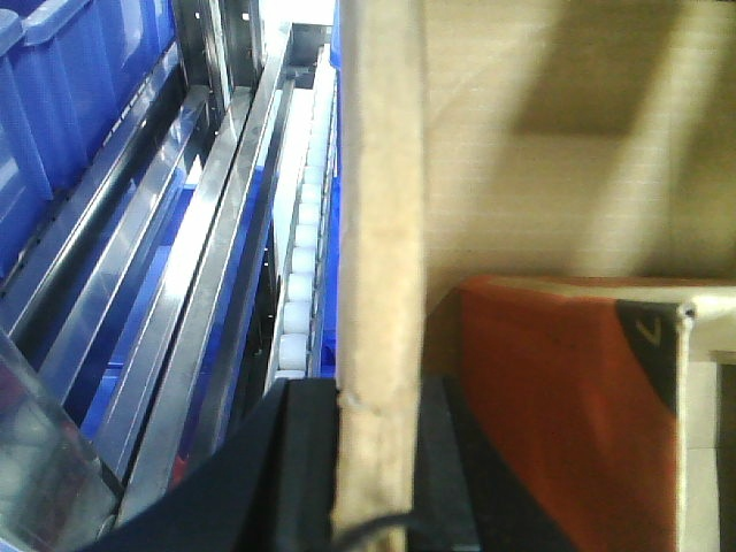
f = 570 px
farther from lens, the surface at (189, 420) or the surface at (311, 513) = surface at (189, 420)
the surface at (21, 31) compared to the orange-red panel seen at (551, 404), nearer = orange-red panel seen at (551, 404)
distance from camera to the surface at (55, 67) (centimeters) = 48.9
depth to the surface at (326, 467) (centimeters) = 8.4
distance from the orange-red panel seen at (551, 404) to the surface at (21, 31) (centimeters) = 45.1
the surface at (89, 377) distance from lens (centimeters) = 41.5
